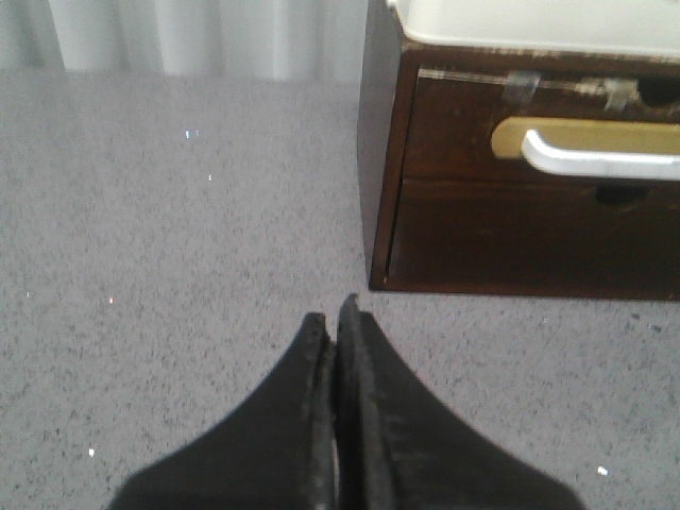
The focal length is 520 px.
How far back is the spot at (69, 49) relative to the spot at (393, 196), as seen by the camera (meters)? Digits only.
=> 0.370
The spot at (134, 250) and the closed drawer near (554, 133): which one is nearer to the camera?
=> closed drawer near (554, 133)
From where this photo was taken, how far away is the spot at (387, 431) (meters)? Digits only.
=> 0.066
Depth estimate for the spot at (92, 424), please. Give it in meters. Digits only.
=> 0.337
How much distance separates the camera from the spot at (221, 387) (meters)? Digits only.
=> 0.362
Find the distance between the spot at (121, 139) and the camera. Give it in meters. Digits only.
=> 0.614
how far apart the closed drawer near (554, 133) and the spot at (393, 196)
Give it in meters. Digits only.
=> 0.113
